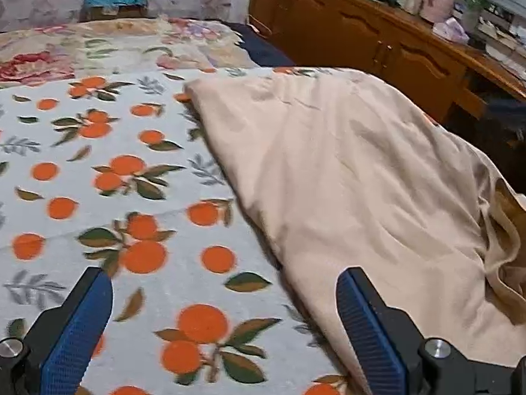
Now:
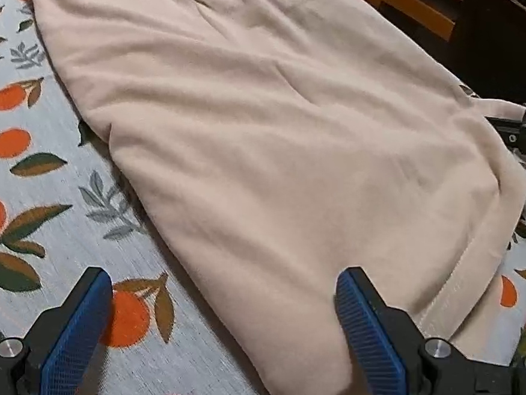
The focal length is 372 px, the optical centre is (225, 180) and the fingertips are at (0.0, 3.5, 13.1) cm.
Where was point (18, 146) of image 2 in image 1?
[225, 263]
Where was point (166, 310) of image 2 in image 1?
out of view
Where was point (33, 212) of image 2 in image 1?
[251, 323]
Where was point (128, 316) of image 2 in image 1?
out of view
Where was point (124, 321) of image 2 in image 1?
out of view
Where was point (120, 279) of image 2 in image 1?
[321, 375]
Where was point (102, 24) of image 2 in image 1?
[267, 149]
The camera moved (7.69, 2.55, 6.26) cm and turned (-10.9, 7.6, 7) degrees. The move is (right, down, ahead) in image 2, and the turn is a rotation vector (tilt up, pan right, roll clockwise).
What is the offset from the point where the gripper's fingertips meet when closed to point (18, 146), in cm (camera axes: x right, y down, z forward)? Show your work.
Same point in image 1: (225, 263)
Lens distortion: too large to triangulate
Depth ≈ 16.2 cm
Right of the camera ≈ -10.2 cm
Down from the camera ≈ -1.7 cm
Offset = (right, down, depth) - fingertips = (-10.2, -1.7, 16.2) - (0.0, 3.5, 13.1) = (-10.2, -5.2, 3.1) cm
Would the fingertips close on that exact spot? no
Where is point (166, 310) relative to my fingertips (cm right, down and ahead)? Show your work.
Same point in image 1: out of view, so can't triangulate
Depth ≈ 13.0 cm
Right of the camera ≈ -2.2 cm
Down from the camera ≈ 4.8 cm
Offset = (right, down, depth) - fingertips = (-2.2, 4.8, 13.0) - (0.0, 3.5, 13.1) = (-2.2, 1.3, -0.1) cm
Would the fingertips close on that exact spot? maybe
